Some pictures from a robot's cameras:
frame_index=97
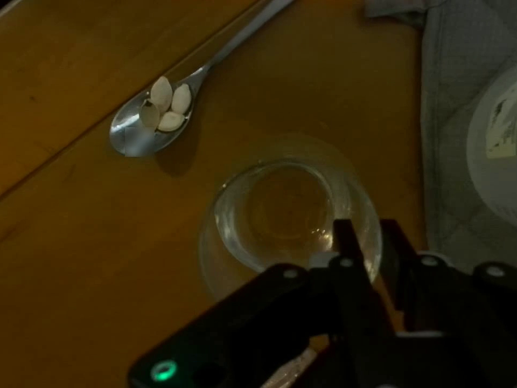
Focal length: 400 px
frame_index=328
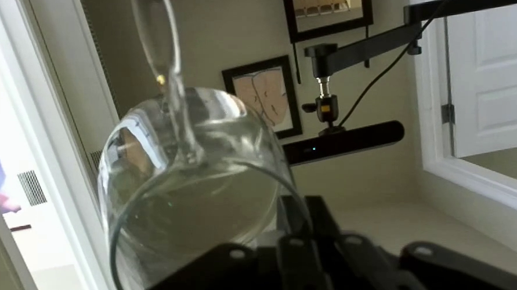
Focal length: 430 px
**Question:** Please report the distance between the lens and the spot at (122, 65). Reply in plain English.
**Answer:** The spot at (122, 65) sits 1817 mm from the camera.

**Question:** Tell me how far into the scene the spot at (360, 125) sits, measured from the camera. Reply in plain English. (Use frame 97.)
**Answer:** The spot at (360, 125) appears at a camera distance of 248 mm.

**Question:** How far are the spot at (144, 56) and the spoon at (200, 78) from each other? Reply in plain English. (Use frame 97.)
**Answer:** From the spot at (144, 56) to the spoon at (200, 78) it is 36 mm.

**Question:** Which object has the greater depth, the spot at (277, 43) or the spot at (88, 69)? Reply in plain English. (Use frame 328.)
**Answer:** Comparing how far the spot at (277, 43) and the spot at (88, 69) are from the camera, the farther is the spot at (277, 43).

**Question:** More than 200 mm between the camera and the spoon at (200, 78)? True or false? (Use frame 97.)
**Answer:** true

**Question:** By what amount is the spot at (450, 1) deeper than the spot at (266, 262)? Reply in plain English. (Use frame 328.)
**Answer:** From the viewpoint, the spot at (450, 1) is farther than the spot at (266, 262) by approximately 497 mm.

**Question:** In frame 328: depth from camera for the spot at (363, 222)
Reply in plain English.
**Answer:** The range from the camera to the spot at (363, 222) is 1985 mm.

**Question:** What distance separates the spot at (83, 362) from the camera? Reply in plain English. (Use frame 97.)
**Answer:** Looking through the camera, the spot at (83, 362) is about 275 mm away.

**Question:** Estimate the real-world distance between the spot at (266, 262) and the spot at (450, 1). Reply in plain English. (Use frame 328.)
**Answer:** Going straight from the spot at (266, 262) to the spot at (450, 1) covers 607 mm.

